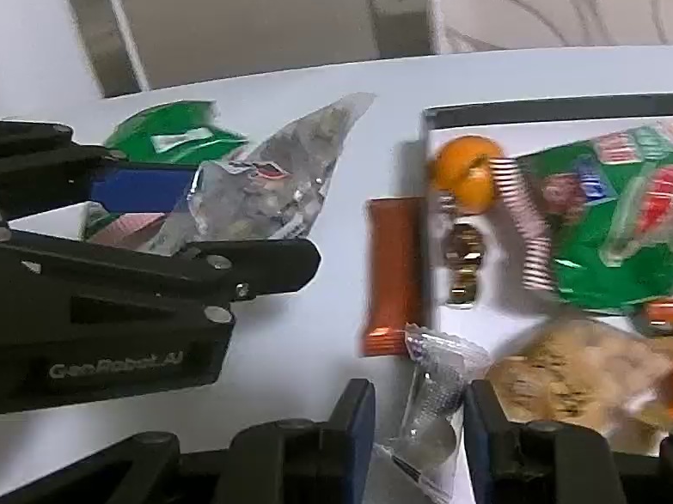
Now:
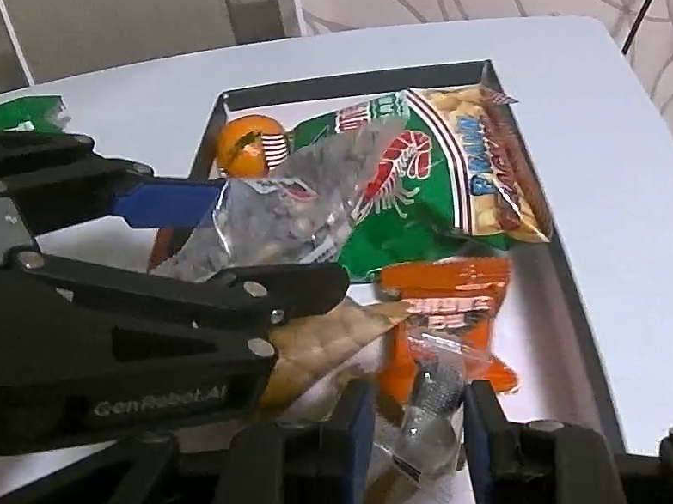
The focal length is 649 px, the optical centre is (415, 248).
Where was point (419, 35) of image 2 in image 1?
[587, 59]
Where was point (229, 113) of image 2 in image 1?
[432, 131]
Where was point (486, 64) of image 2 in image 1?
out of view
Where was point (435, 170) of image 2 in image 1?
out of view
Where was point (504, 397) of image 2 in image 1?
out of view
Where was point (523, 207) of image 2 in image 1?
out of view
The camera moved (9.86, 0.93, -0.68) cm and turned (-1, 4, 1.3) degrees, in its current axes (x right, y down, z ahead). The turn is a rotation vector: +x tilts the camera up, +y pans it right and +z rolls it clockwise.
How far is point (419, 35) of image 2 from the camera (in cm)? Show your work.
In image 1: (587, 59)
Lens distortion: too large to triangulate
Estimated depth ≈ 51.7 cm
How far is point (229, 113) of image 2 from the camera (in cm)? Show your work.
In image 1: (432, 131)
Lens distortion: too large to triangulate
Estimated depth ≈ 39.1 cm
